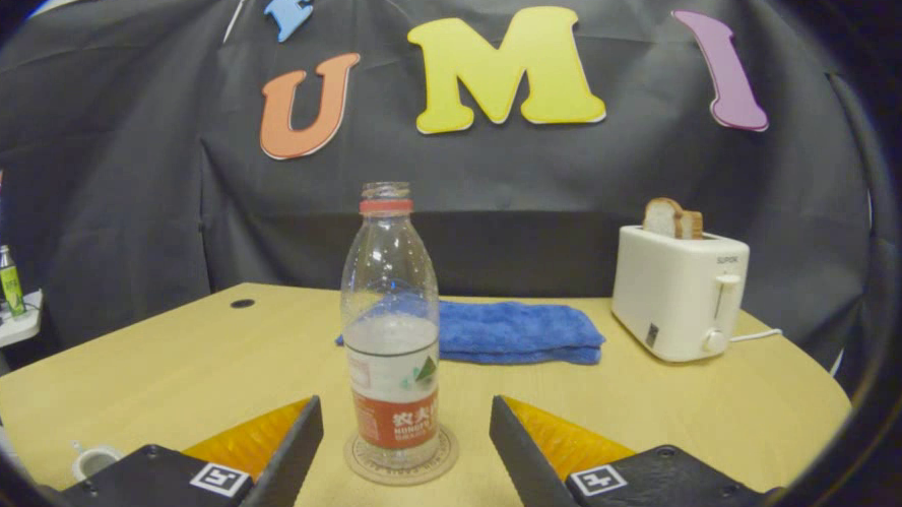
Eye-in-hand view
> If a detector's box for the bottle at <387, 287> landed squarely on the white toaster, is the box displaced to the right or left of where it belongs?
right
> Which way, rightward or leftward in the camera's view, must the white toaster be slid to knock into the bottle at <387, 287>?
leftward
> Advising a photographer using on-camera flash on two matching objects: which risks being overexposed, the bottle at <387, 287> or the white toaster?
the bottle
